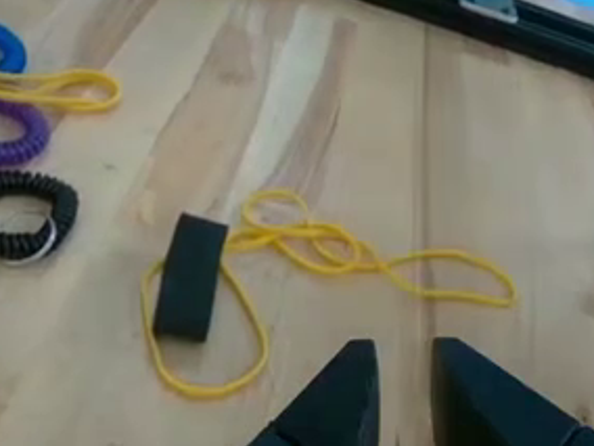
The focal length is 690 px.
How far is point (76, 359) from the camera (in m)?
0.235
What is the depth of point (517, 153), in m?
0.436
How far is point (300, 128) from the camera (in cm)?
38.2
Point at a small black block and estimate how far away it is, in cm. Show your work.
Pixel: (183, 310)
Edge pixels: (164, 273), (215, 283)
Size in pixels = sqrt((215 - 164)^2 + (283 - 273)^2) = 52 px
Real size: about 1.9 cm
Distance = focal length * real size / size in pixels = 690 * 1.9 / 52 = 25.2 cm
